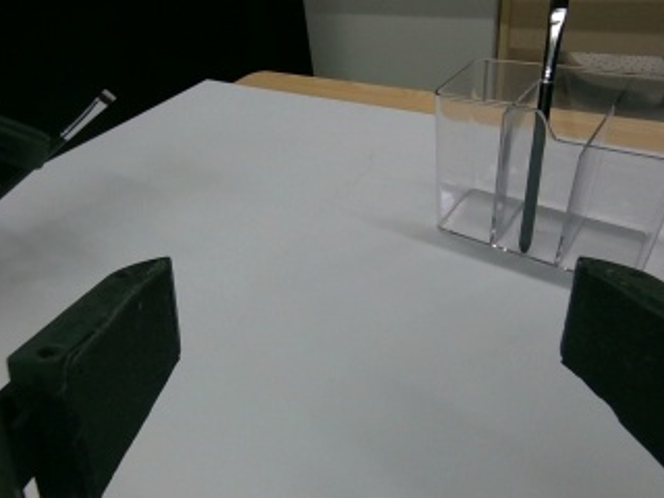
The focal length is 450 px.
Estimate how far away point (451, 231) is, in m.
0.319
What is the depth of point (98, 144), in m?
0.542
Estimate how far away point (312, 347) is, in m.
0.261
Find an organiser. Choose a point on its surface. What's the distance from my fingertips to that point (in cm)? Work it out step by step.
Where the fingertips would meet: pixel (364, 275), depth: about 11.2 cm
Organiser: pixel (621, 129), depth: about 26.1 cm
Ahead = object depth - fingertip depth = 26.1 - 11.2 = 14.9 cm
Right of the fingertips: about 16.2 cm
Down from the fingertips: about -7.6 cm
Total distance = sqrt(ahead^2 + right^2 + down^2) = sqrt(14.9^2 + 16.2^2 + (-7.6)^2) = 23.3 cm
